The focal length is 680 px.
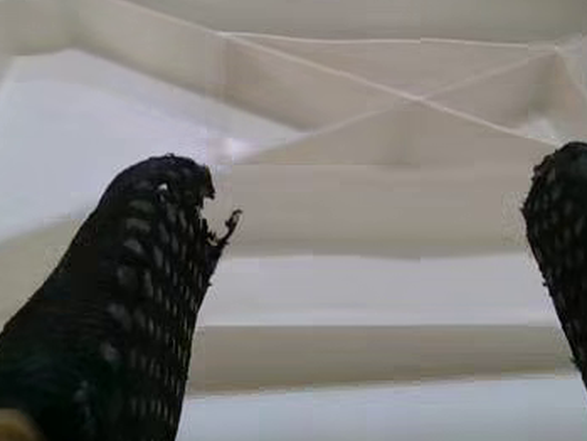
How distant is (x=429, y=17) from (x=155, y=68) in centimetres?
14.3

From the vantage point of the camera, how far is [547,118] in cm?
31.5

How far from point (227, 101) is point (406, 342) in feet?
0.535

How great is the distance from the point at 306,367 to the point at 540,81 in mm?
200

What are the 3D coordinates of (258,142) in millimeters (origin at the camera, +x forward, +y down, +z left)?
(287, -33, 15)

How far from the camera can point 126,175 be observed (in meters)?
0.089

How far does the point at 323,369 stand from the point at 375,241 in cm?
6.4

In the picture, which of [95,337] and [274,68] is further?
[274,68]

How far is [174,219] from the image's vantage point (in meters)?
0.088

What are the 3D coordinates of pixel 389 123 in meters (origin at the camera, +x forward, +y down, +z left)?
(0.260, -0.037, -0.037)

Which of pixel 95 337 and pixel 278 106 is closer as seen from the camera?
pixel 95 337

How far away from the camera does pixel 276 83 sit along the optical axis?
30.0 cm

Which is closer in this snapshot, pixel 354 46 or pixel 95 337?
pixel 95 337

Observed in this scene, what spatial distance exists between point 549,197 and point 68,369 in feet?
0.212

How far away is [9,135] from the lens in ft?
0.901

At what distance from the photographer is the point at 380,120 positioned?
259 millimetres

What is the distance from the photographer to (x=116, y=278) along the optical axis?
6.9cm

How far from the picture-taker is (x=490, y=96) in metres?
0.298

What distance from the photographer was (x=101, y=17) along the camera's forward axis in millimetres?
315

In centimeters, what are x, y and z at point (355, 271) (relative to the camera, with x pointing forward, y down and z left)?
(22.5, 1.7, -2.0)
